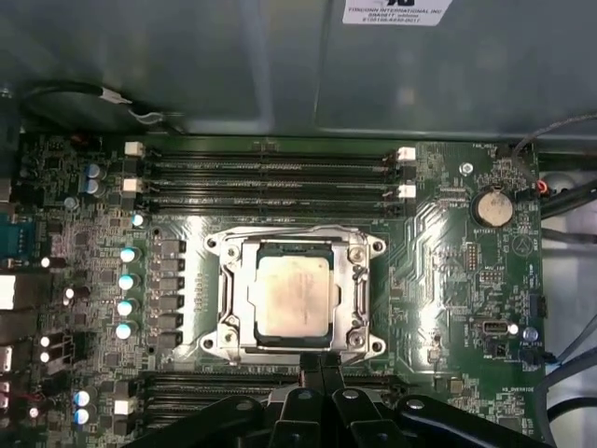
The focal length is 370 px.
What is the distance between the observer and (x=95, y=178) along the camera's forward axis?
207 mm

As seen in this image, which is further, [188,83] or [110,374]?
[110,374]

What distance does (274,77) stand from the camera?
152 millimetres

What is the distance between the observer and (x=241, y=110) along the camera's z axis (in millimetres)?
192

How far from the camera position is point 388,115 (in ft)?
0.62

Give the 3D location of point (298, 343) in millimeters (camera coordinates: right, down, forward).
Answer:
(1, 63, 202)

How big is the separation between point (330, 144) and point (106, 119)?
123 mm

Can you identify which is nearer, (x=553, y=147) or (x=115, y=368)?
(x=115, y=368)

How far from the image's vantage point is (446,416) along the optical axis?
0.335 feet

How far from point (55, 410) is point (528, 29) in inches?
10.86

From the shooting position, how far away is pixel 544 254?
22.7cm

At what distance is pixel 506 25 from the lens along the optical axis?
0.11m

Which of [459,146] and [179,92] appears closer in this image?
[179,92]

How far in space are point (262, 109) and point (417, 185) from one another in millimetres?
98

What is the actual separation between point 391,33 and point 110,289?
0.619ft

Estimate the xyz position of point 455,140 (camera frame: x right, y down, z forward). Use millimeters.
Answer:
(94, -52, 217)

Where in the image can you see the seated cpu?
(293,295)

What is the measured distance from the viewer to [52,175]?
0.697 feet

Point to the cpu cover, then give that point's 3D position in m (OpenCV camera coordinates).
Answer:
(347,279), at (0.028, 0.028, 0.203)
